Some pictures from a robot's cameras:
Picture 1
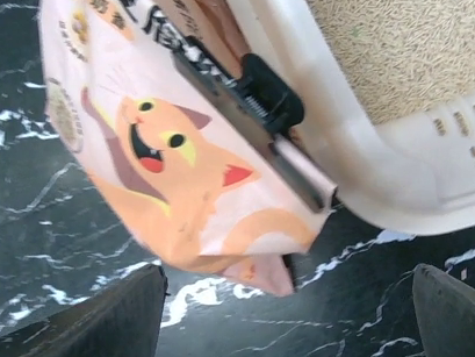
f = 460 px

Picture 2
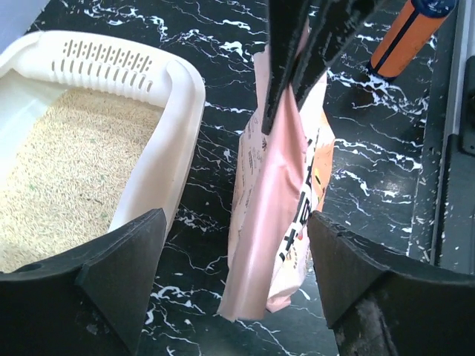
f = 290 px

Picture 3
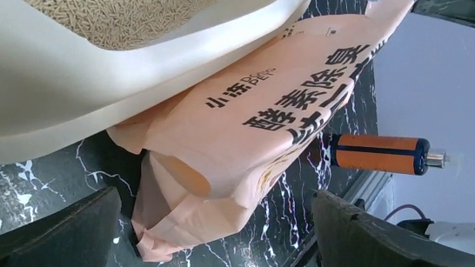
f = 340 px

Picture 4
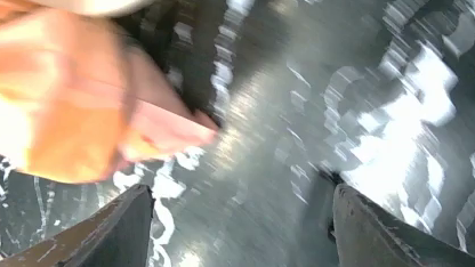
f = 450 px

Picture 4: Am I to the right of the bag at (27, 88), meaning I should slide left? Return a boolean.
true
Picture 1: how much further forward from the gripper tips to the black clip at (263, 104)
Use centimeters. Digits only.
7.9
